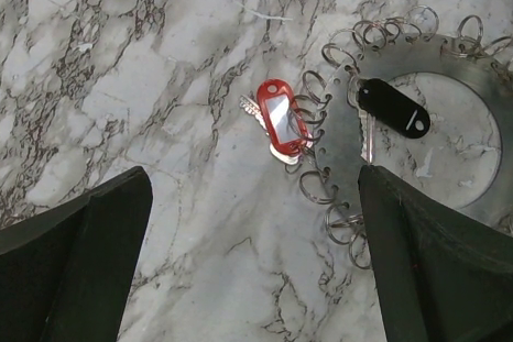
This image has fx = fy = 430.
To drag the black-tagged key at 395,110 toward the middle of the image, which side of it do you hold, left or right?
Left.
In a horizontally flipped copy of this photo, which side of the black-tagged key at 395,110 would the red-tagged key at 285,127 be on: left or right?
Right.
